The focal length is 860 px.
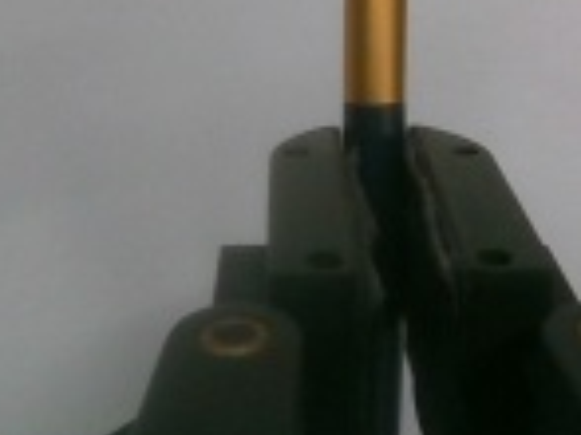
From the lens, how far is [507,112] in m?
0.176

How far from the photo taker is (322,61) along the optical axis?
167 mm

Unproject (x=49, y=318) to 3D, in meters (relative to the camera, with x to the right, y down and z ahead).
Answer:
(-0.040, 0.017, 0.146)

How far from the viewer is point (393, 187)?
0.295ft

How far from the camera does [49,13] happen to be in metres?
0.155

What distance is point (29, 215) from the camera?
0.484 feet

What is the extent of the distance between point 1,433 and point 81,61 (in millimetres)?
65

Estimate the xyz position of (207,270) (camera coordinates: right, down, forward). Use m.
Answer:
(-0.015, 0.009, 0.154)

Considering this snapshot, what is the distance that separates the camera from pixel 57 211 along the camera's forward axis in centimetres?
14.9

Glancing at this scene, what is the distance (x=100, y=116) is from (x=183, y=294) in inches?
1.39

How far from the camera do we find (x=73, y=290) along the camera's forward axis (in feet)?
0.483

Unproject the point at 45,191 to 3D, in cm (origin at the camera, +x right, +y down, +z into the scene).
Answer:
(-4.2, -0.5, 14.9)

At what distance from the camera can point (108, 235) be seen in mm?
151

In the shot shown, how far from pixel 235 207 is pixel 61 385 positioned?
0.043 metres

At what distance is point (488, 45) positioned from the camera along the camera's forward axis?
17.8 cm
